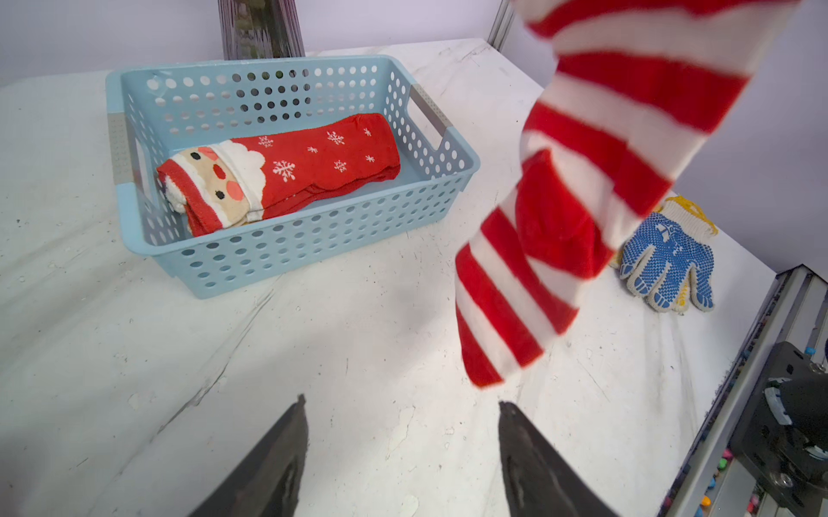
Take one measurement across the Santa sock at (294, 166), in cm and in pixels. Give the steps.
Real size ≈ 24.4 cm
Edge pixels: (168, 198), (395, 142)
Size in pixels = √((395 − 168)² + (198 − 142)²) = 234 px
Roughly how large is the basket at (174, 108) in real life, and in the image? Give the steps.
Real size ≈ 29.7 cm
Edge pixels: (116, 188), (477, 156)
Size in pixels = √((477 − 116)² + (188 − 156)²) = 362 px
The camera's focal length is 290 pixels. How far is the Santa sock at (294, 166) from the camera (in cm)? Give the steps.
Depth = focal length × real size ÷ size in pixels = 290 × 24.4 ÷ 234 = 30.2 cm
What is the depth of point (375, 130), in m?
0.38
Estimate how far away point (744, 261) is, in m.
0.45
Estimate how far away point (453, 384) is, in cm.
26.0
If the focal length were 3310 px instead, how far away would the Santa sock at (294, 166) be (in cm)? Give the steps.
Depth = focal length × real size ÷ size in pixels = 3310 × 24.4 ÷ 234 = 345.1 cm
